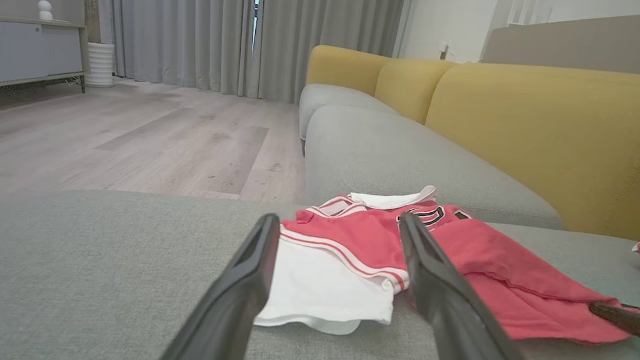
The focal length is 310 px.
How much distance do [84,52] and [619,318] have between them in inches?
123.43

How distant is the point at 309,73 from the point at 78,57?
1738mm

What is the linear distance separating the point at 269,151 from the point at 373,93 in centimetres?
131.7

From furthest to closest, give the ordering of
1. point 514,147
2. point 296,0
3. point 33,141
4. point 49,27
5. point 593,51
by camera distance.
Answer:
point 296,0 > point 49,27 > point 33,141 > point 593,51 > point 514,147

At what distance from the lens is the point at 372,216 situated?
37.5 centimetres

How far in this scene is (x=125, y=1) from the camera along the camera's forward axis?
3.156m

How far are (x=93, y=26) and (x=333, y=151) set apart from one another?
9.442 ft

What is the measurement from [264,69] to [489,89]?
279.7cm

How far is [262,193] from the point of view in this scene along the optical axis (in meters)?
1.298

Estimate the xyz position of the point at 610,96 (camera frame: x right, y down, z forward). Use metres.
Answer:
(0.678, -0.197, 0.667)

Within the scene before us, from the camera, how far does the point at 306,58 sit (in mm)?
3466

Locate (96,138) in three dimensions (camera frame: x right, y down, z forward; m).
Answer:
(-1.135, -0.212, 1.609)

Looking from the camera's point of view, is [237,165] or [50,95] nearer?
[237,165]

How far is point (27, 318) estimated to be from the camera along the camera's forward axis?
7.98 inches

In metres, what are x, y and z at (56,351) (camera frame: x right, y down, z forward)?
(-0.162, 0.105, 0.182)

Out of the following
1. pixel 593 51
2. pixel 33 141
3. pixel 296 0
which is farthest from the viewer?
pixel 296 0

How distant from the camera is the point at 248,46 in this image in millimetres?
3393

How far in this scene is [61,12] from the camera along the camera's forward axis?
252.5 centimetres

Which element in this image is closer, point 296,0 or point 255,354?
point 255,354

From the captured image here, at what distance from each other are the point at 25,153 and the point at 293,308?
1651mm

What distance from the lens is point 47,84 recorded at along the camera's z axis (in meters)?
2.539

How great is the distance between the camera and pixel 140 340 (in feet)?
0.643

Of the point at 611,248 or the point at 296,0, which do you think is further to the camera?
the point at 296,0
